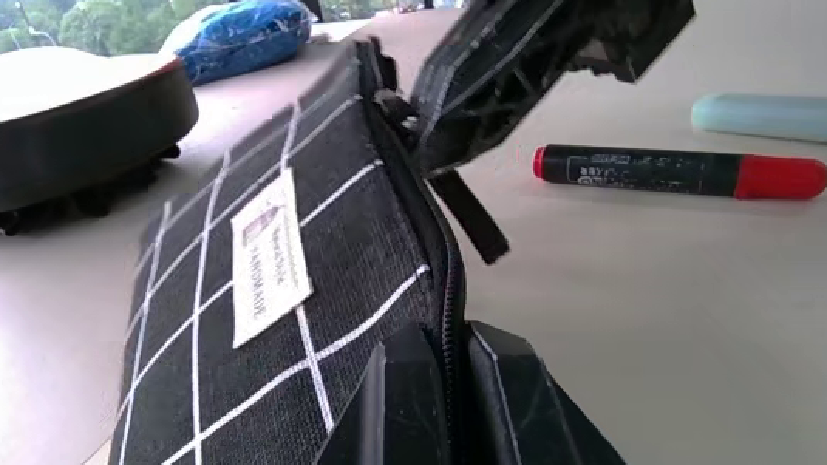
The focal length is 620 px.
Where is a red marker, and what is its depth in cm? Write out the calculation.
Location: (699, 173)
Edge pixels: (680, 192), (682, 152)
Size in the image = sqrt((682 - 680)**2 + (192 - 152)**2) = 40 px
Physical size ~ 1.7 cm
Distance = focal length * physical size / size in the image = 620 * 1.7 / 40 = 26.4 cm
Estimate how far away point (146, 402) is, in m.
0.166
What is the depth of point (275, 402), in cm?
12.9
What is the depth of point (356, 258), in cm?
13.7
